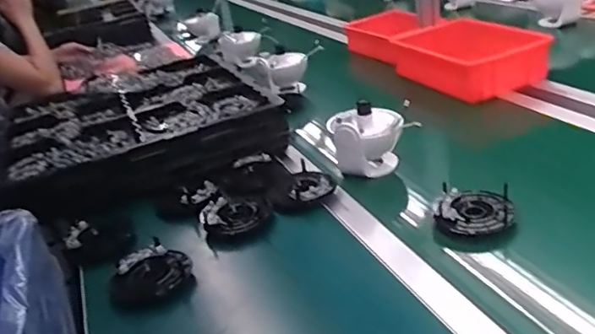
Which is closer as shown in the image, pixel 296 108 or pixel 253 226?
pixel 253 226

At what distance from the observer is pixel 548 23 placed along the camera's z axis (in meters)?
1.390

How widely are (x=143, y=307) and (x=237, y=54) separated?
38.11 inches

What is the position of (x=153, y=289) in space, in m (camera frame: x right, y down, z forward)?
(-0.172, 0.147, 0.665)

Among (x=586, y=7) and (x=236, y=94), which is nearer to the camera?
(x=236, y=94)

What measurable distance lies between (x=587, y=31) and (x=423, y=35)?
0.495 m

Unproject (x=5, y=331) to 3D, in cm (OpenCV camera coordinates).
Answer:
(-25.3, 14.3, 48.2)

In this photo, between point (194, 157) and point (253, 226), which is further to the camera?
point (194, 157)

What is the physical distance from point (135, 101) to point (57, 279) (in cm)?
52.8

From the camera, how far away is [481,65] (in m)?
1.037

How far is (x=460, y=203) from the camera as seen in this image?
721 millimetres

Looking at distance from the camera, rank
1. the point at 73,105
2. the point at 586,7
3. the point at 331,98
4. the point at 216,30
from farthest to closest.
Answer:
the point at 216,30
the point at 586,7
the point at 331,98
the point at 73,105

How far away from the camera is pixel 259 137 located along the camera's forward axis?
3.189 ft

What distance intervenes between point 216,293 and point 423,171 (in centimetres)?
91.9

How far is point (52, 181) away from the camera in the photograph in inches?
33.80

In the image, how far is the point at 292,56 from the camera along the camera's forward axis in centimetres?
124.7

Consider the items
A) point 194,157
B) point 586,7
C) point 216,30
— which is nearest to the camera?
point 194,157

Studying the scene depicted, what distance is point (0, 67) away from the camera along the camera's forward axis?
4.572ft

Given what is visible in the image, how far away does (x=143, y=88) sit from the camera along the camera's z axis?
46.73 inches

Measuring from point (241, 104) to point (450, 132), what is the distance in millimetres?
634

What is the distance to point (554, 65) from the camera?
1.400 m

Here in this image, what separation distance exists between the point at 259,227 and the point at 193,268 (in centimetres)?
11.4

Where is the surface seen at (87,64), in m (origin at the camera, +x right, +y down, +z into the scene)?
(-0.678, -0.331, 1.795)
